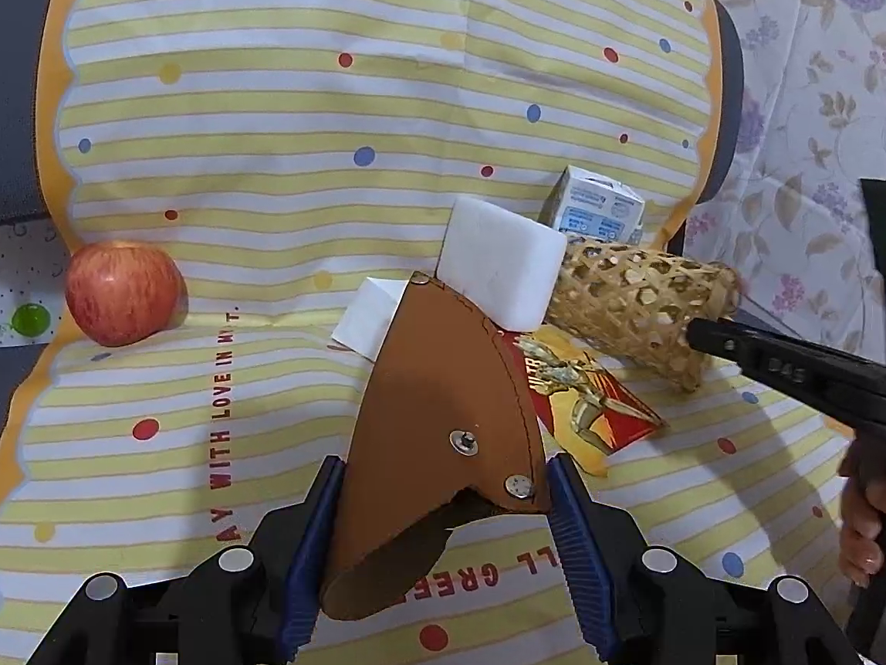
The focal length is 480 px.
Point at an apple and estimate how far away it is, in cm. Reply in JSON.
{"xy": [125, 292], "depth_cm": 23.9}
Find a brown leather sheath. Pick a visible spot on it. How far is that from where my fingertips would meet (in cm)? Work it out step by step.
Where the fingertips would meet: at (443, 473), depth ≈ 13.1 cm
Brown leather sheath: at (447, 378), depth ≈ 13.1 cm
Ahead = object depth - fingertip depth = 13.1 - 13.1 = 0.0 cm
Right of the fingertips ≈ 0.1 cm
Down from the fingertips ≈ -2.7 cm
Distance = √(ahead² + right² + down²) = √(0.0² + 0.1² + (-2.7)²) = 2.7 cm
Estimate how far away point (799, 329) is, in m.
0.555
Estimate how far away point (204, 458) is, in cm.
19.4
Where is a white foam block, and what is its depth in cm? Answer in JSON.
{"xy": [498, 256], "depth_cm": 31.0}
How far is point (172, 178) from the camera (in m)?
0.255
